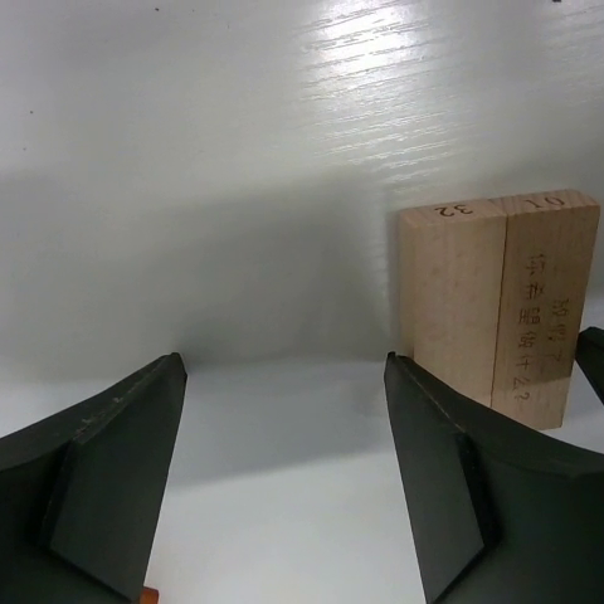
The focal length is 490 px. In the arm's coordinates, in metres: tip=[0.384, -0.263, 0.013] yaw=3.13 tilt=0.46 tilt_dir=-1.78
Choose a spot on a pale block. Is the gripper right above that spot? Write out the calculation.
Pale block: at (452, 242)
Where the gripper would land: (281, 359)
Gap right in the picture ≈ 0.045 m
Gap up in the picture ≈ 0.041 m
Picture right, in the arm's axes = (cos(yaw), sin(yaw)) = (cos(3.13), sin(3.13)) = (-1.000, 0.012)
Picture up, in the arm's axes = (-sin(yaw), cos(yaw)) = (-0.012, -1.000)
Move = gap right × picture right + gap up × picture up = 0.045 × (-1.000, 0.012) + 0.041 × (-0.012, -1.000) = (-0.045, -0.040) m
New position = tip + move = (0.384, -0.263) + (-0.045, -0.040) = (0.339, -0.303) m
Length of the move = √((-0.045)² + (-0.040)²) = 0.060 m
Lined up (within 0.02 m)? 0.060 ≥ 0.02, so no
